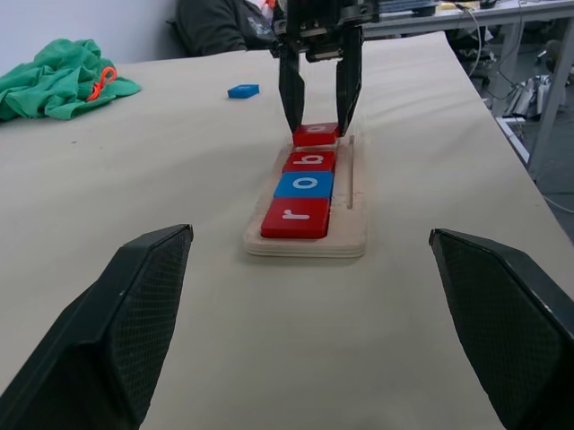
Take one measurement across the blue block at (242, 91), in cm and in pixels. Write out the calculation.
True span ≈ 3.6 cm
Edge pixels: (228, 91), (258, 91)
Span in pixels = 258 − 228 = 30 px
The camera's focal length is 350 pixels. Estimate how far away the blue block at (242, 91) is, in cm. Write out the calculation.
Distance from the camera = focal length × true span ÷ span in pixels = 350 × 3.6 ÷ 30 = 42.0 cm
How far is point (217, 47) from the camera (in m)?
0.894
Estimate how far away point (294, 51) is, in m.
0.254
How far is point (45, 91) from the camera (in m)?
0.436
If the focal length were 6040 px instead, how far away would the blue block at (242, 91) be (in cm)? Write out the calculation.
Distance from the camera = focal length × true span ÷ span in pixels = 6040 × 3.6 ÷ 30 = 724.8 cm
